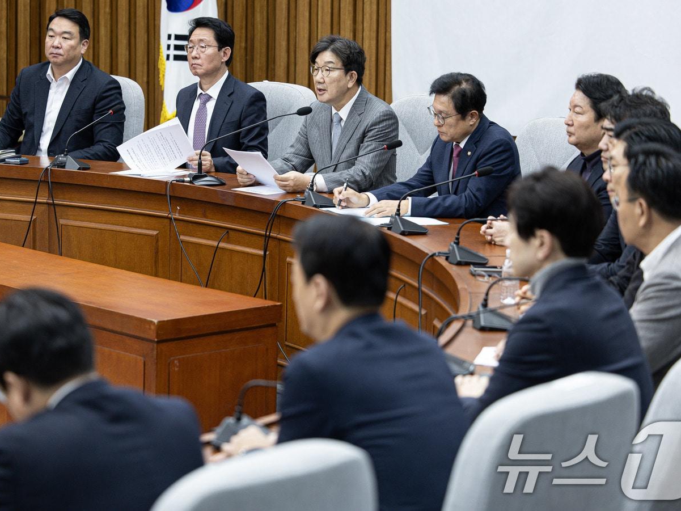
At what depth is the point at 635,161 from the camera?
3.95 metres

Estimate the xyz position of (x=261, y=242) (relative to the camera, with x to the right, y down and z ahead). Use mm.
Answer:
(-302, -50, 7506)

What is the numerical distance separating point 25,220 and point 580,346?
223 inches

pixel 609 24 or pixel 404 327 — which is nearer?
pixel 404 327

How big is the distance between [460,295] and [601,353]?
5.27ft

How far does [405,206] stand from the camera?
22.9 ft

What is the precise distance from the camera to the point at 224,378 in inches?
214

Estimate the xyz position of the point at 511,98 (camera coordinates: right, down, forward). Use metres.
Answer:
(0.89, -0.81, 10.17)

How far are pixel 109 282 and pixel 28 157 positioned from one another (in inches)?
132

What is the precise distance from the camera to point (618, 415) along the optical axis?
2.72 m

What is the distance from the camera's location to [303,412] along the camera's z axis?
9.01 ft

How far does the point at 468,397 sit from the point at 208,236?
4449 millimetres

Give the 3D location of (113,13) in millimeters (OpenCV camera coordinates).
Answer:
(-1645, -1747, 14160)

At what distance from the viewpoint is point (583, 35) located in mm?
9423

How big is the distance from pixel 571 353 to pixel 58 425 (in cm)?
106

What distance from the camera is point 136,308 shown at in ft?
17.7

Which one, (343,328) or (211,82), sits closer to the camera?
(343,328)

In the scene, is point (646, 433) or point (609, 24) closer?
point (646, 433)

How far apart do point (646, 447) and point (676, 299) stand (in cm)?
70

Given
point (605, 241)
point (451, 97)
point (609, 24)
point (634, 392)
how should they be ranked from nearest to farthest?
point (634, 392) < point (605, 241) < point (451, 97) < point (609, 24)

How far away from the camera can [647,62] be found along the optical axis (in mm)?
8846

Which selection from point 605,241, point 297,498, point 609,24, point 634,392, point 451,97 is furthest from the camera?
point 609,24

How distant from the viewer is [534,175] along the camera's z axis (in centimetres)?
351
